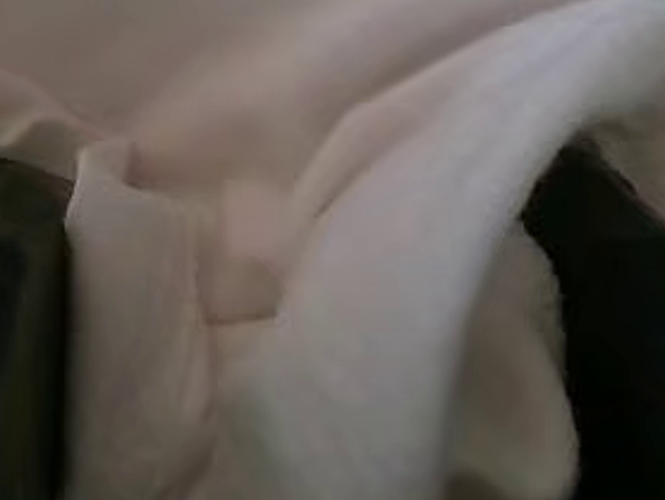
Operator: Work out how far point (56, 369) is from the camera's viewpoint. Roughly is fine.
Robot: Looks like 3 inches.
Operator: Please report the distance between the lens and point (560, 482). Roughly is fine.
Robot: About 3 inches from the camera.
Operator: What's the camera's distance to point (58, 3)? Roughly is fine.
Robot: Approximately 4 inches.
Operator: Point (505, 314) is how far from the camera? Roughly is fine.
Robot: 3 inches from the camera.
